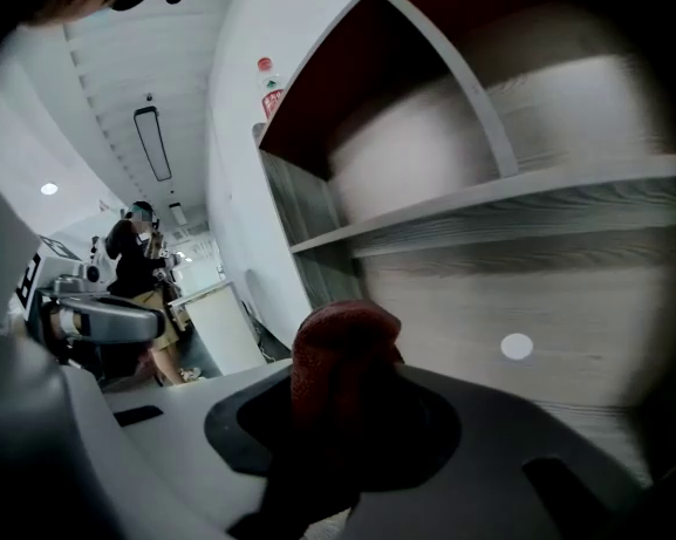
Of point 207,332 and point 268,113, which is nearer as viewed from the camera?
point 268,113

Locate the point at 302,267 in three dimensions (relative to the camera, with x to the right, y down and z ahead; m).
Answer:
(-0.067, -0.005, 0.334)

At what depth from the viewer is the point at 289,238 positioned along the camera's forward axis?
0.320 meters

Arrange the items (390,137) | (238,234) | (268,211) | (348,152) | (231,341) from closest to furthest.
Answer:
(390,137) < (348,152) < (268,211) < (231,341) < (238,234)

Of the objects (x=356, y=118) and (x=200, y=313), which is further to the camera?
(x=200, y=313)

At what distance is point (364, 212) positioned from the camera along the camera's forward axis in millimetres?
335

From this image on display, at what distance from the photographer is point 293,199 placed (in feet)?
1.077

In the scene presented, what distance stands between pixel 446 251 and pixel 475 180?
0.342 feet

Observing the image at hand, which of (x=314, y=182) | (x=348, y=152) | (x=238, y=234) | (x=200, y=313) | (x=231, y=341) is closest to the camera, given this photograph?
(x=348, y=152)

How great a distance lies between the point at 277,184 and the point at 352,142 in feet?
0.532

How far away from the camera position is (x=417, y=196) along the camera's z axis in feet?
0.812

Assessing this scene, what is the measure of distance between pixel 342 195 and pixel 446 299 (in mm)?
282

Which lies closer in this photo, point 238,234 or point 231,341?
point 231,341

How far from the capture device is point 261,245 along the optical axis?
0.903 m

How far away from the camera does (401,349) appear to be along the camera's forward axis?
38.4 cm

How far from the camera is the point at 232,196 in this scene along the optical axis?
1.097 m

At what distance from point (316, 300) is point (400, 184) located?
257mm

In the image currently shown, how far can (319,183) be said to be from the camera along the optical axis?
1.207 ft

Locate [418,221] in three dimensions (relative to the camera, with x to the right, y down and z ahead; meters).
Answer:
(0.117, -0.070, 0.242)

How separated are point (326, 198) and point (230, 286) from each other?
88.1cm

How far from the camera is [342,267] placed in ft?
1.288

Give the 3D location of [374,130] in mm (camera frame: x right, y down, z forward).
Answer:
(63, -234, 253)

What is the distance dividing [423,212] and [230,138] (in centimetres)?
122.6
